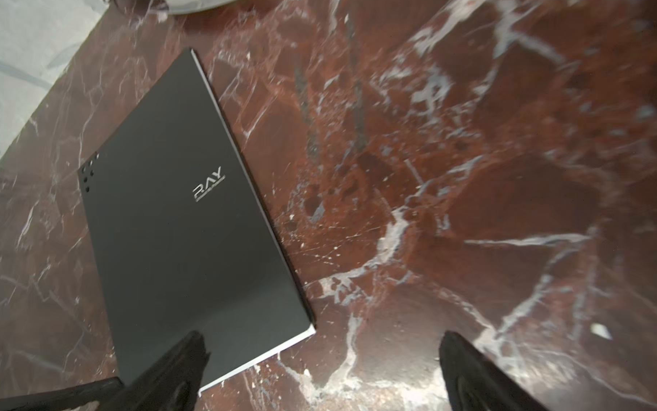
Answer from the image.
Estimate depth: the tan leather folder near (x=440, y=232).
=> I can't see the tan leather folder here.
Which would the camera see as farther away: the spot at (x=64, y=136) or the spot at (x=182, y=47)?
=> The spot at (x=64, y=136).
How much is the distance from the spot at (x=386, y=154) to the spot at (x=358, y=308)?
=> 10.9 cm.
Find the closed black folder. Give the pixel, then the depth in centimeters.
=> (x=177, y=239), 26.5 cm
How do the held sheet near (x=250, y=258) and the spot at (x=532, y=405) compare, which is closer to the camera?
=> I can't spot any held sheet.
